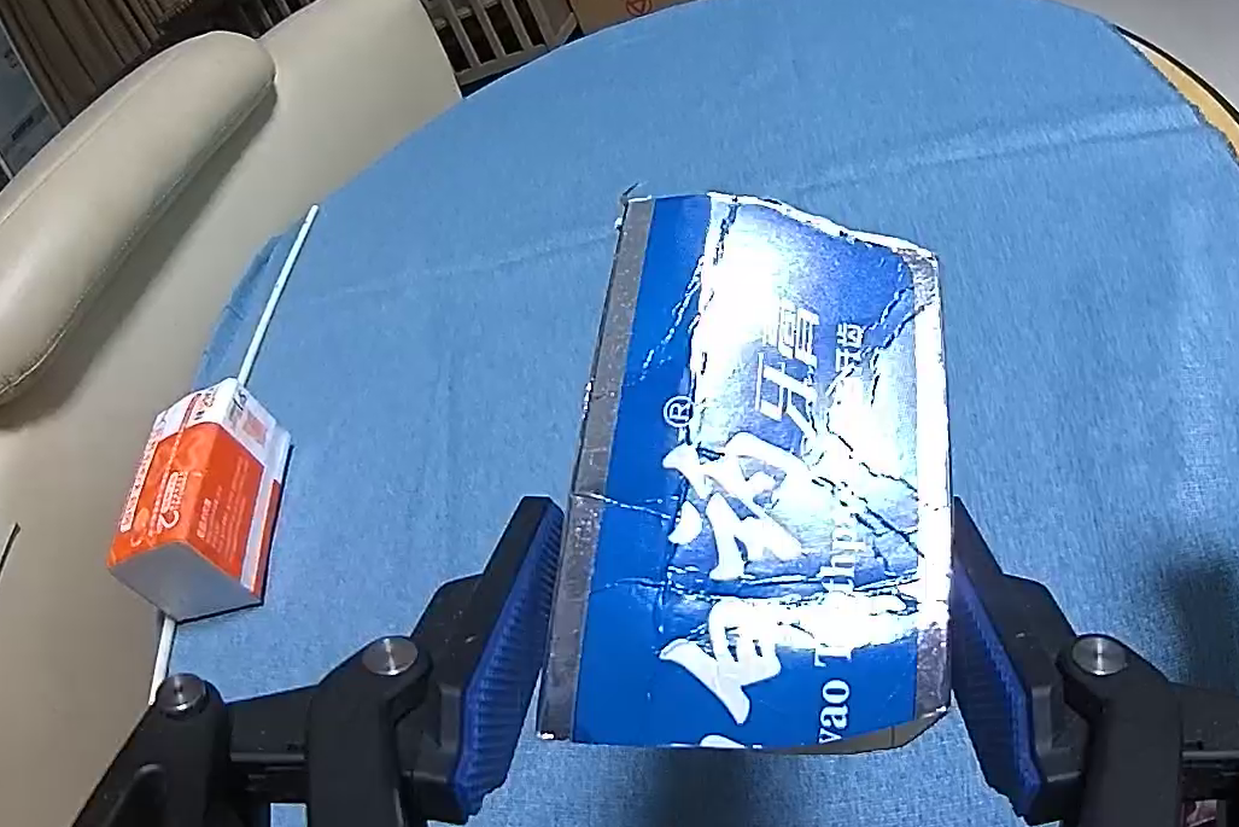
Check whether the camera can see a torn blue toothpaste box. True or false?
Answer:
true
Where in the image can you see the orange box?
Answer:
column 203, row 520
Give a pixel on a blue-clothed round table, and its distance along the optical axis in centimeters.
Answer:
column 854, row 122, 52.2 cm
